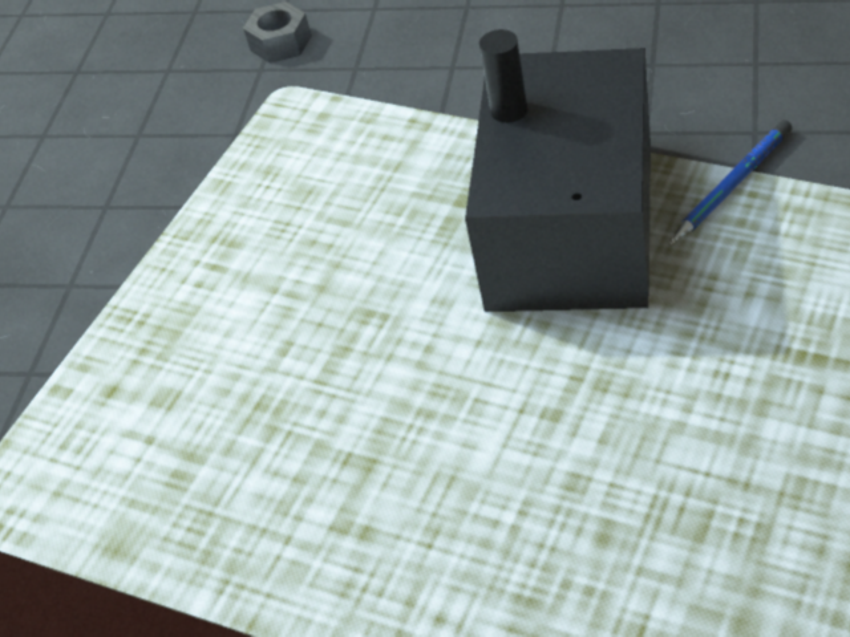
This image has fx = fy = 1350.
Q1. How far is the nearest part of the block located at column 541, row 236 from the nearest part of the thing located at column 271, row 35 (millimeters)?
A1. 155

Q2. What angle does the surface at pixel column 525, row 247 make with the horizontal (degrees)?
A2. 90

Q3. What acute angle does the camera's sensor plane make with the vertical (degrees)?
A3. 47

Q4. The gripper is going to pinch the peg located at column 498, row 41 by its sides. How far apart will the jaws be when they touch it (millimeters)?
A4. 17

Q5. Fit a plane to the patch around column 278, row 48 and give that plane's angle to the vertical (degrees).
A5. 0

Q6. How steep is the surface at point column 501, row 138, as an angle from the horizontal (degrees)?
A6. 0

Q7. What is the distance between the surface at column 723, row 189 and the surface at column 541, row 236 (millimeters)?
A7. 117

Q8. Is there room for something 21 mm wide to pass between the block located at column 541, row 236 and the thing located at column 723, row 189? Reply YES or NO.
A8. NO

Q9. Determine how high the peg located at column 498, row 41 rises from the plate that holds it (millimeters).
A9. 41

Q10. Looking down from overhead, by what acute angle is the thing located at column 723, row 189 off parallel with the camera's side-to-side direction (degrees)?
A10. 47

